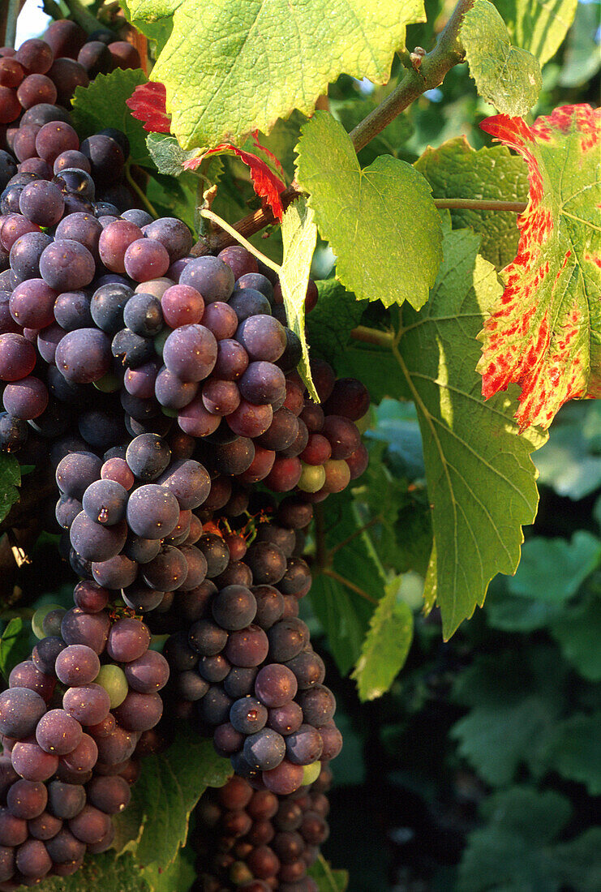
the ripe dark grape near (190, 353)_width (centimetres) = 1.5
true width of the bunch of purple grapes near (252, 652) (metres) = 0.044
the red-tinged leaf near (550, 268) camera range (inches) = 14.0
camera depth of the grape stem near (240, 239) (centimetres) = 34.6
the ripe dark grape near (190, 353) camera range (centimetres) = 30.8
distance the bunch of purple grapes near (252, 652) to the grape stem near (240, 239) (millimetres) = 126
